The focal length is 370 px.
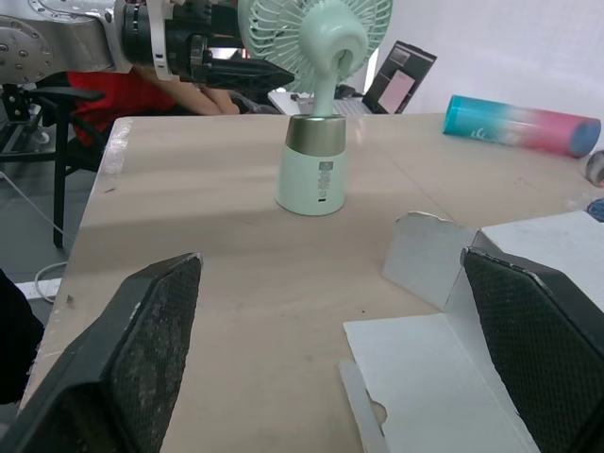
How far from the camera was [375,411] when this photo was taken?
0.737 ft

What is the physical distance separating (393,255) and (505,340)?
22.6 cm

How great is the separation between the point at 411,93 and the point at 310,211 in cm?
67.7

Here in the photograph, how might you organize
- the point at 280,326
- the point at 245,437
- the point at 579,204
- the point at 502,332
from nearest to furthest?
the point at 502,332, the point at 245,437, the point at 280,326, the point at 579,204

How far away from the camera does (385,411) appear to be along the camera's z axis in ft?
0.738

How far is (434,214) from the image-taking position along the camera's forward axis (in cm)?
41.6

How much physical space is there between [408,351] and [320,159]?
0.197 meters

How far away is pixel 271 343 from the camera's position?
26.0cm

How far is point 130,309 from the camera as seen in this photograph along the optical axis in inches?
2.66

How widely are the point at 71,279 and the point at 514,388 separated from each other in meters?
0.314

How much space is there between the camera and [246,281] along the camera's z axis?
1.008 ft

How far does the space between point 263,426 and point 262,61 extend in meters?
0.273

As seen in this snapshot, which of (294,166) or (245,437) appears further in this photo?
(294,166)

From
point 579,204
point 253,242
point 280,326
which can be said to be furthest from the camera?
point 579,204

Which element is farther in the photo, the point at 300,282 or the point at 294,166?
the point at 294,166

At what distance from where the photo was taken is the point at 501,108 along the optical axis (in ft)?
1.988

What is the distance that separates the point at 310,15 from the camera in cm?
31.0

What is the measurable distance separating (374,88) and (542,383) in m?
1.161

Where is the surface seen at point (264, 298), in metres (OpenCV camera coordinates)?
(-0.029, 0.057, 0.294)

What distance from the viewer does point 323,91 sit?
1.134ft

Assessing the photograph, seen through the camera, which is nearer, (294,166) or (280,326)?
(280,326)

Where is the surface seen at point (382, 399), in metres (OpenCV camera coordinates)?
(0.051, 0.108, 0.231)

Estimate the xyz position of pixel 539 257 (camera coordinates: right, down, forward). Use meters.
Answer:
(0.142, 0.018, 0.218)
